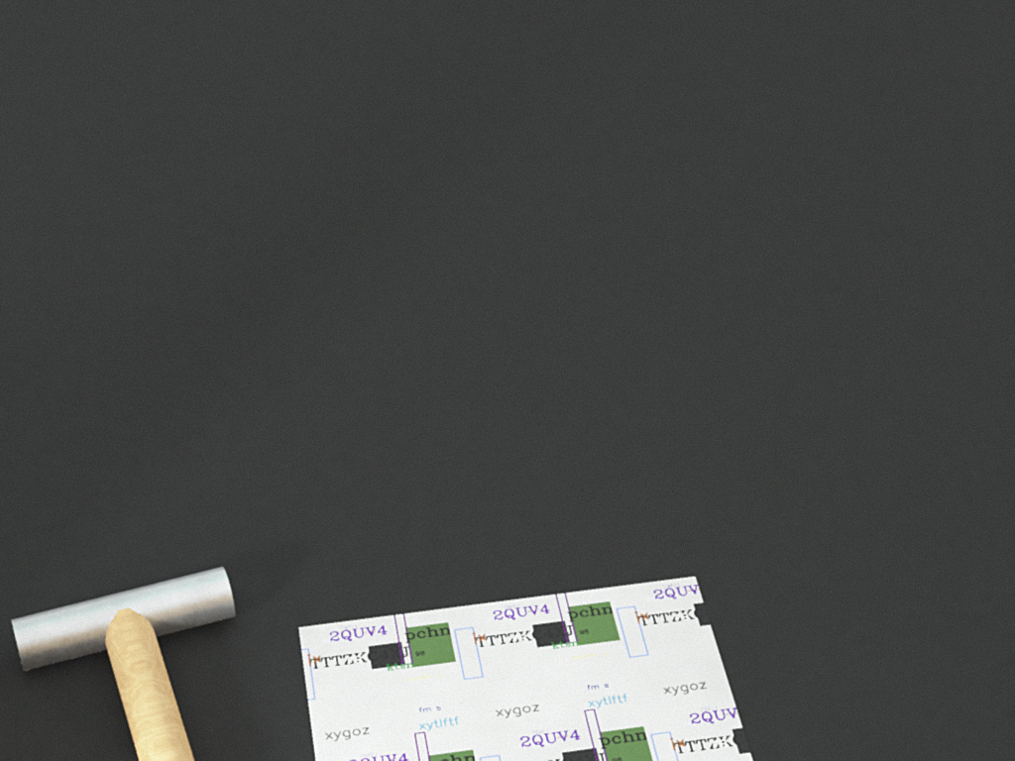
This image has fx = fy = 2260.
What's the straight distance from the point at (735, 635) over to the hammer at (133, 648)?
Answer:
about 306 mm
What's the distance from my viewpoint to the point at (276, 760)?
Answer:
about 1107 mm
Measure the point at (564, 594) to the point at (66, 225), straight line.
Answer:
about 445 mm
